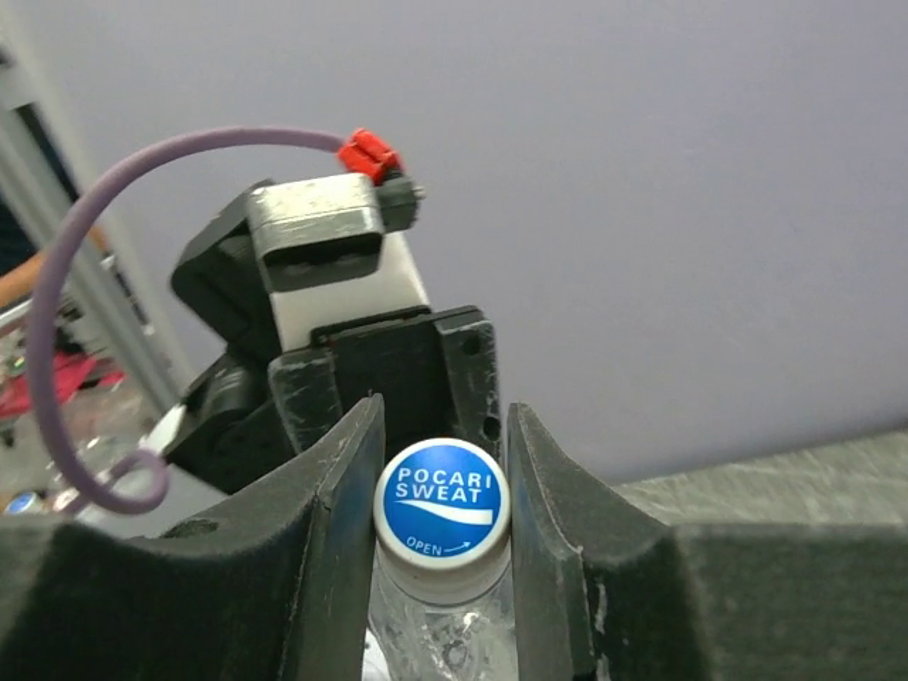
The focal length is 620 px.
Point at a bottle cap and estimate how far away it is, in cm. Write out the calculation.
Pixel: (440, 507)
Edges: (441, 439), (441, 605)
Size in the image = 605 − 439 = 166 px
True size ≈ 3.4 cm
Distance from the camera = focal length × true size ÷ size in the image = 620 × 3.4 ÷ 166 = 12.7 cm
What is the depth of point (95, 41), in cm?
52.0
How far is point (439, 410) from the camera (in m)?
0.252
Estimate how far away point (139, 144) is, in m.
0.565
